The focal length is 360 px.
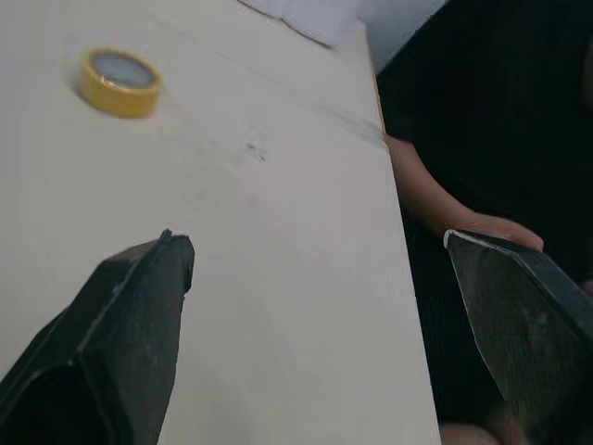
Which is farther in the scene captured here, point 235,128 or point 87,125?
point 235,128

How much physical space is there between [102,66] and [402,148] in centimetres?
40.0

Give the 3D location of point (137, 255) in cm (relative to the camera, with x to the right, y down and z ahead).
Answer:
(-3.2, 0.6, 7.2)

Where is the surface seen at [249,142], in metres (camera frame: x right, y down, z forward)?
(-0.039, -0.066, 0.294)

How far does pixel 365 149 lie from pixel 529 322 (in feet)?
1.15

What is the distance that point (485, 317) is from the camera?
0.08 metres

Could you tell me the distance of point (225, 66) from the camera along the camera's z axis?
363 mm

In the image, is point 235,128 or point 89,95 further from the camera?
point 235,128

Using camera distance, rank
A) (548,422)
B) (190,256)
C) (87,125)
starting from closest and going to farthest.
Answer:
1. (548,422)
2. (190,256)
3. (87,125)

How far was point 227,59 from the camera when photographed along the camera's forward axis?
1.233 ft

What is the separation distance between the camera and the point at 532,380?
0.07 metres

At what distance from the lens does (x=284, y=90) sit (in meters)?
0.39

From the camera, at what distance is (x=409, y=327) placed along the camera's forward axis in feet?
0.77

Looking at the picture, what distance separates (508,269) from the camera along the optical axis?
0.07 metres

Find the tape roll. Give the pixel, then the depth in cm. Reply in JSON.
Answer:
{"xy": [121, 104], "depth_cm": 23.0}

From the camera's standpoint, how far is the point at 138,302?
6.4 cm

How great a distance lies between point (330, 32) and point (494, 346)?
49.1 cm

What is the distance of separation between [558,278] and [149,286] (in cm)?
7.5
